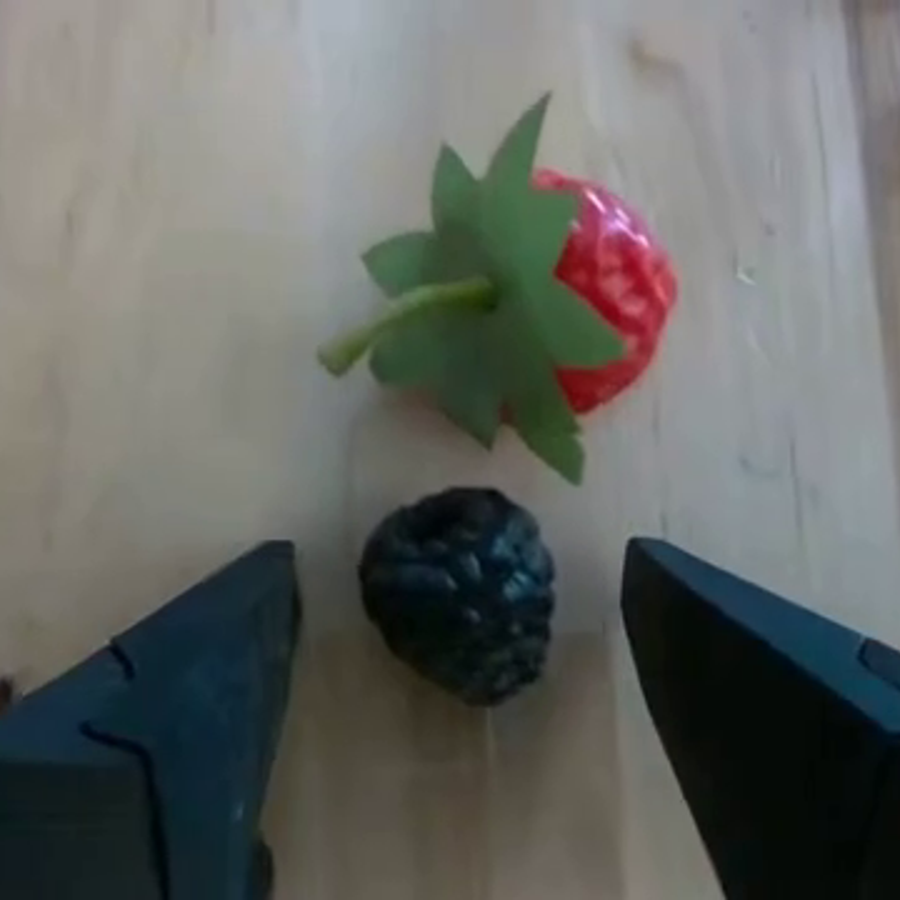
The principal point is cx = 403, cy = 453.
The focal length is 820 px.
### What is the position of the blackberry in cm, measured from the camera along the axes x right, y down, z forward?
(0.8, 1.7, 9.5)

